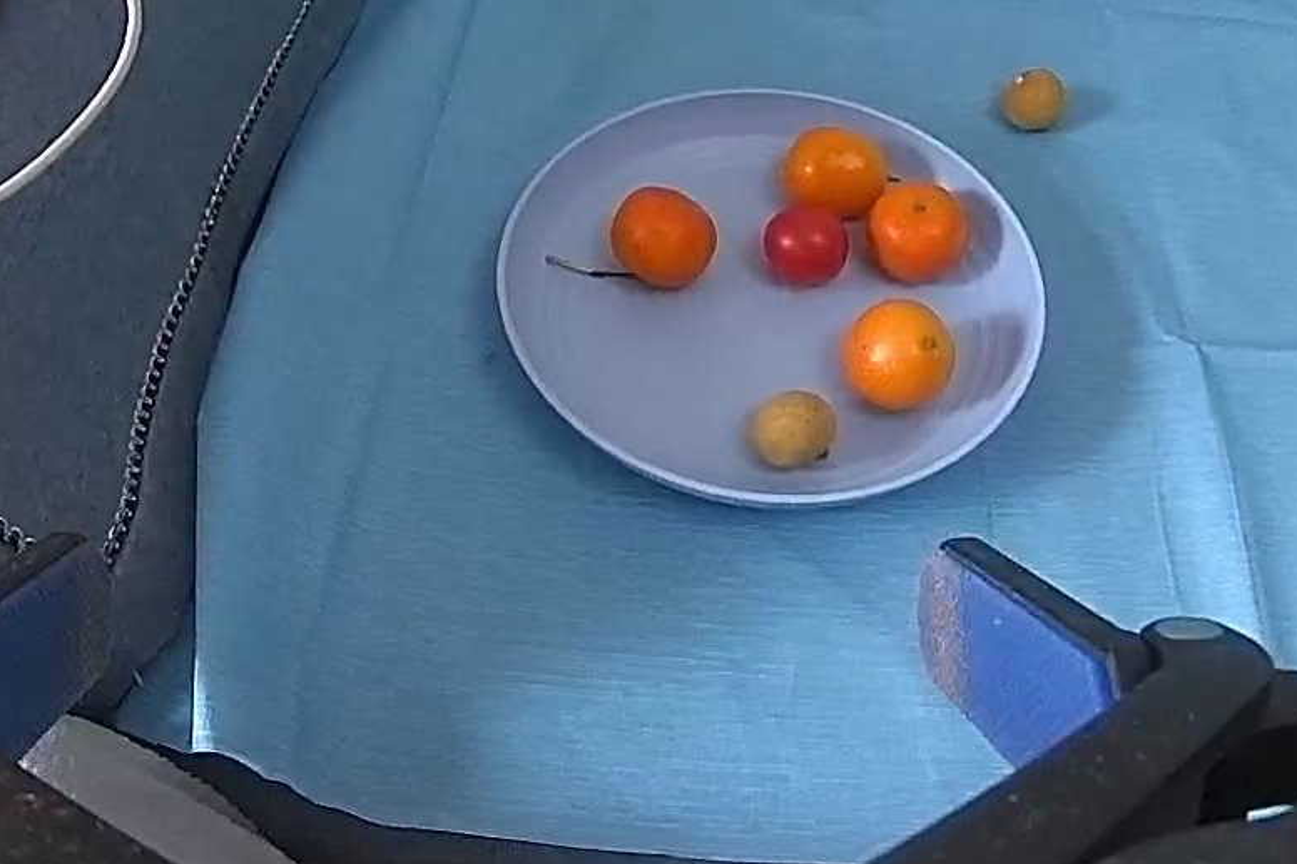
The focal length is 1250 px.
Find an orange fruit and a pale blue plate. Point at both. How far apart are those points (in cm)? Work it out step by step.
Orange fruit: pixel (896, 348), depth ≈ 38.8 cm
Pale blue plate: pixel (664, 380), depth ≈ 42.0 cm
Offset in the image plane ≈ 7.3 cm
Depth offset = 42.0 − 38.8 = 3.2 cm
Distance = √(offset in the image plane² + depth offset²) = √(7.3² + 3.2²) = 8.0 cm
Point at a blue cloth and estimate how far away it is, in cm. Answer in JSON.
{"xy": [452, 620], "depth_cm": 36.6}
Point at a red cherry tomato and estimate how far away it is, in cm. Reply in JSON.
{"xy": [804, 243], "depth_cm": 43.5}
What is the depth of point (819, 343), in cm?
42.6
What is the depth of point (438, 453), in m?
0.406
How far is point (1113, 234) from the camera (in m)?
0.456
